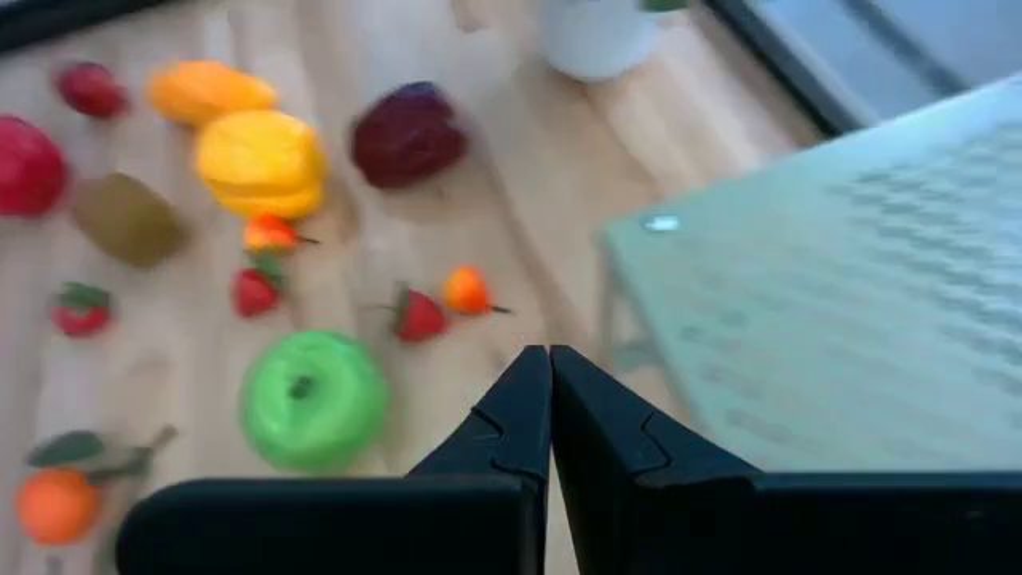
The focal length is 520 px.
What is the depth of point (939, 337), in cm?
17.2
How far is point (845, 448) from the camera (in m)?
0.160
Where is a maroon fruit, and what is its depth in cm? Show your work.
Pixel: (409, 141)
Edge pixels: (356, 165), (453, 110)
Span in the image = √((453 - 356)² + (165 - 110)²) = 112 px
Actual span ≈ 8.0 cm
Depth = focal length × actual span / span in the image = 520 × 8.0 / 112 = 37.1 cm
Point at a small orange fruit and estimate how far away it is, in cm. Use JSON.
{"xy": [58, 497], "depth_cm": 28.6}
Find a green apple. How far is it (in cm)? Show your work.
Pixel: (313, 392)
Edge pixels: (265, 352), (362, 450)
Span in the image = √((362 - 265)² + (450 - 352)²) = 138 px
Actual span ≈ 7.4 cm
Depth = focal length × actual span / span in the image = 520 × 7.4 / 138 = 27.9 cm
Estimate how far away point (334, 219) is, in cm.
39.7
